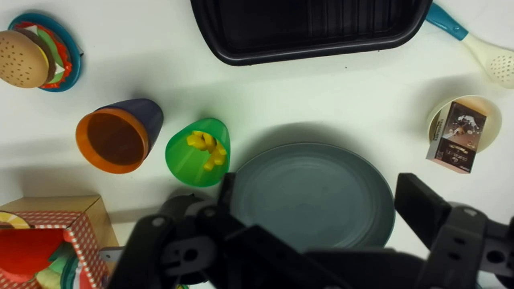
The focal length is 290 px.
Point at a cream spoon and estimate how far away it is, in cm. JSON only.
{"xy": [482, 56], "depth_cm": 34.7}
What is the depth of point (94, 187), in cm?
47.7
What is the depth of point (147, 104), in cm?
37.9
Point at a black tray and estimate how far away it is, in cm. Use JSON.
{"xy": [321, 40], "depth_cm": 34.7}
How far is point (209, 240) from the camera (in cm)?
10.8
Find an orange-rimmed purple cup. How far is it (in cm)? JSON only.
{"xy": [112, 140], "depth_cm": 37.5}
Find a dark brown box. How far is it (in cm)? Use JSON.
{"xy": [459, 134], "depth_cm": 34.6}
